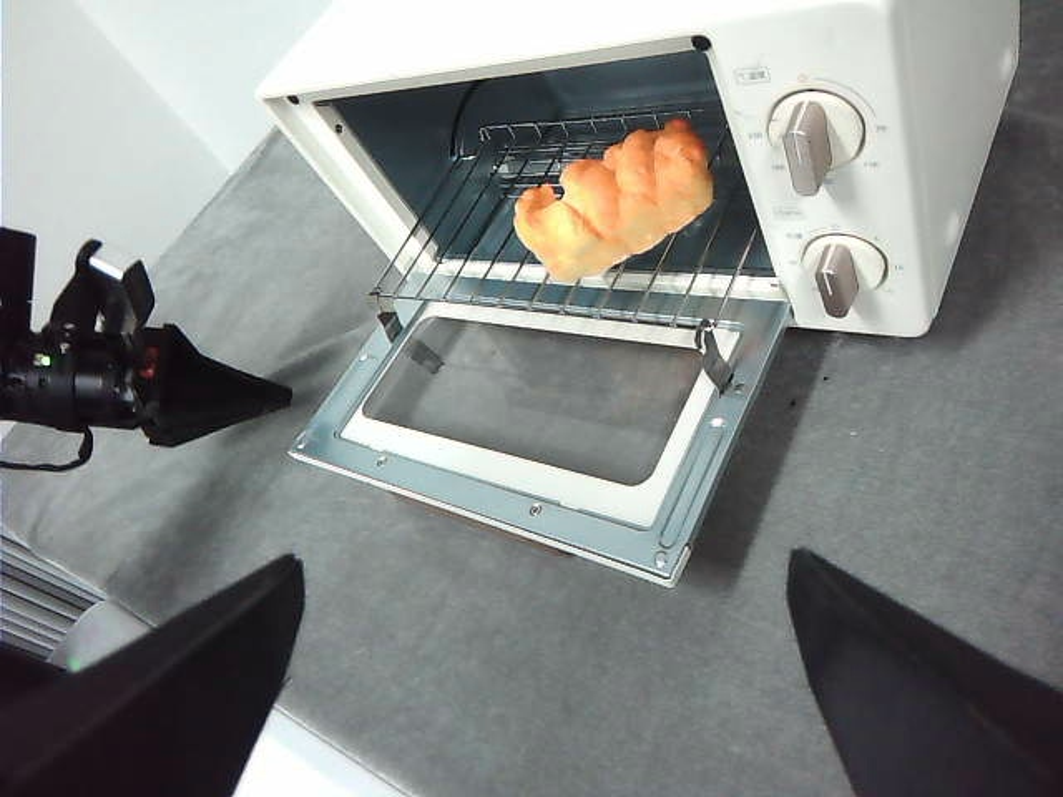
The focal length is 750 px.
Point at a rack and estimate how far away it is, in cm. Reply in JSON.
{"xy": [462, 256], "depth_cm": 54.5}
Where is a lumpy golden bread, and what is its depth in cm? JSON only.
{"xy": [628, 198], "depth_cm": 38.2}
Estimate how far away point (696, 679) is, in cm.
34.4
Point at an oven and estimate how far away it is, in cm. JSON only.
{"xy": [543, 407], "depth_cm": 48.7}
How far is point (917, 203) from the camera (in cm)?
30.5
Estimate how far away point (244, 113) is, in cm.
140.6
